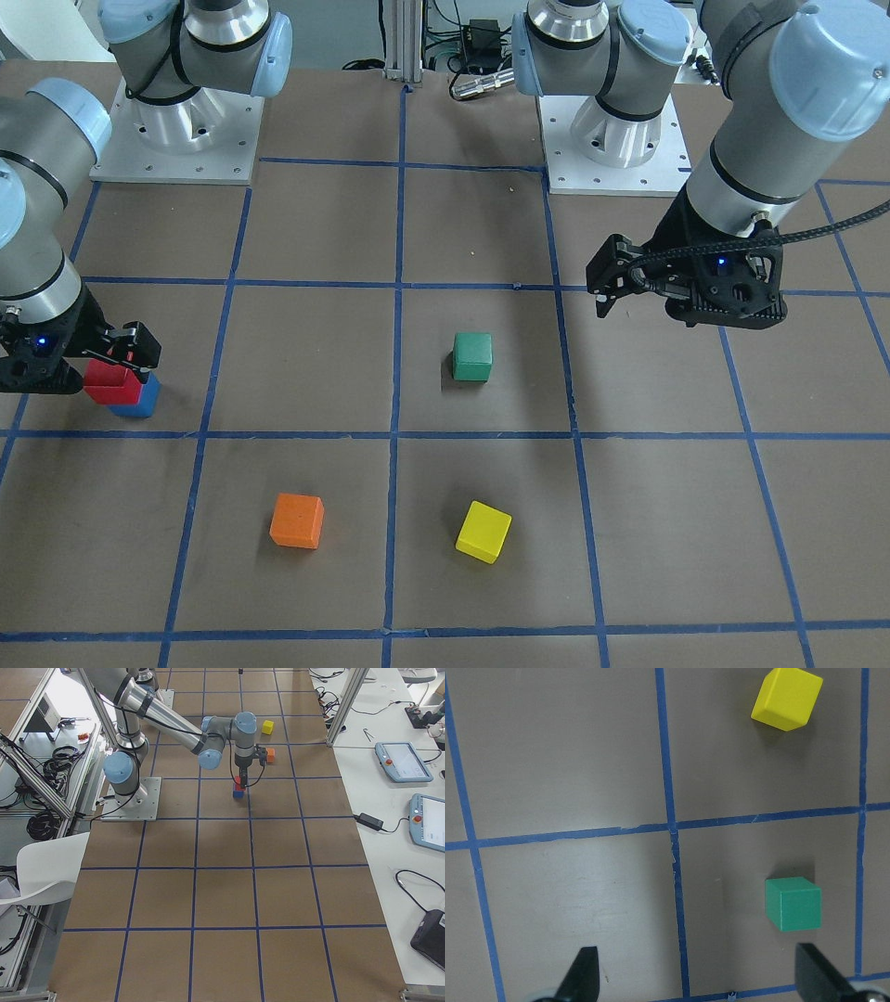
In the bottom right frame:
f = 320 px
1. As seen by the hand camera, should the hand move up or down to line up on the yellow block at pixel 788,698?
up
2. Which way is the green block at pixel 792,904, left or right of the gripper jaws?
right
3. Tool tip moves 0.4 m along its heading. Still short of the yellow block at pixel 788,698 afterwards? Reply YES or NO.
NO.
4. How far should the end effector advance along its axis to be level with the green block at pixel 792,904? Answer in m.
0.204
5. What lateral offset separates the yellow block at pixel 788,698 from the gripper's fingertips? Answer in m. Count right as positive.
0.108
